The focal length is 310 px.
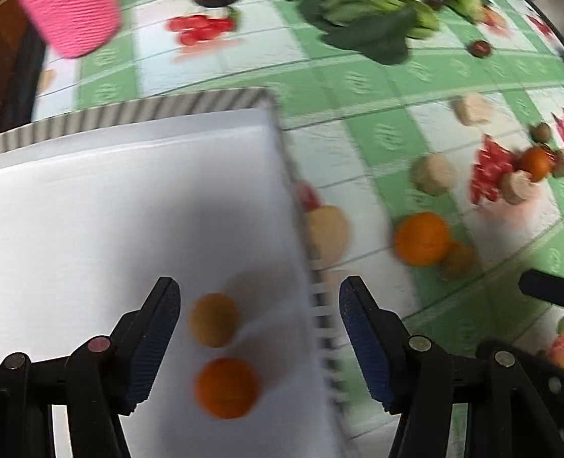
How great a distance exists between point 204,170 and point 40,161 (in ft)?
0.399

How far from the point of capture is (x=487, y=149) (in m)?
0.215

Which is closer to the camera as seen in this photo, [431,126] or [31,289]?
[31,289]

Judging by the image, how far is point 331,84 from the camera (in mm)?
216

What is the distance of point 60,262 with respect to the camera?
15.4 cm

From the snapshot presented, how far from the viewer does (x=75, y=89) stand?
20.0cm

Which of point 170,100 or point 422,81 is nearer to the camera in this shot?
point 170,100

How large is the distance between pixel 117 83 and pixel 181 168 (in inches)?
4.18

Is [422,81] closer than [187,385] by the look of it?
No

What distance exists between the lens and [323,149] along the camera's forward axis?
200mm

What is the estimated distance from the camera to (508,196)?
0.655 ft

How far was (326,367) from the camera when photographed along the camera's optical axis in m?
0.145

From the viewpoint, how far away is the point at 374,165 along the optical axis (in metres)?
0.201

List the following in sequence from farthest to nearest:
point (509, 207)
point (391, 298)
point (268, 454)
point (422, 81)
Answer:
point (422, 81)
point (509, 207)
point (391, 298)
point (268, 454)

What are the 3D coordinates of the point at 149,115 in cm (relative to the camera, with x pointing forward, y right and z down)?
(16.4, -7.8, -6.7)

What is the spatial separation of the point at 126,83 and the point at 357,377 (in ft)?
0.867

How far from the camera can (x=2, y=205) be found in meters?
0.152

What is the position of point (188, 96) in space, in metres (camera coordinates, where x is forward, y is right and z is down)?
(0.159, -0.052, -0.074)

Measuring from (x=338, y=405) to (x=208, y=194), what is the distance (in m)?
0.137

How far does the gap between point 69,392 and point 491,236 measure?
0.251m

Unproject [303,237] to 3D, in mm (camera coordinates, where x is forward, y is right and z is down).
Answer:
(157, 11, 4)

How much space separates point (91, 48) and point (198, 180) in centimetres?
18.0

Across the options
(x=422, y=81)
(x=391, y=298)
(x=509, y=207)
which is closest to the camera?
(x=391, y=298)
